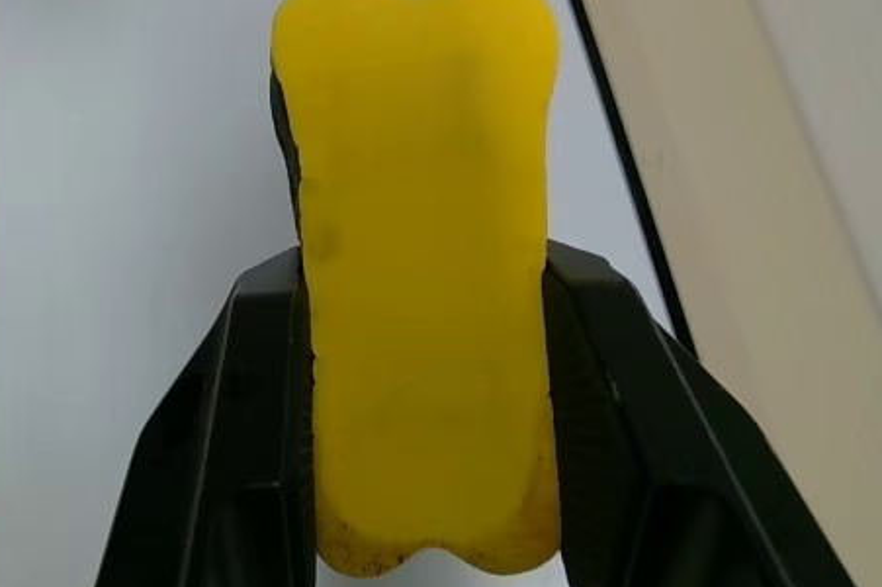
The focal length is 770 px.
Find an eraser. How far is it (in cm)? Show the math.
Position in the image: (417, 265)
Opposite edges: (305, 278), (541, 275)
Span in pixels = √((541 − 305)² + (278 − 275)²) = 236 px
Physical span ≈ 2.5 cm
Distance from the camera = focal length × physical span ÷ span in pixels = 770 × 2.5 ÷ 236 = 8.2 cm
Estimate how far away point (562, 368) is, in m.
0.077
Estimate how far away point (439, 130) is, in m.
0.086
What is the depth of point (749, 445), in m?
0.064
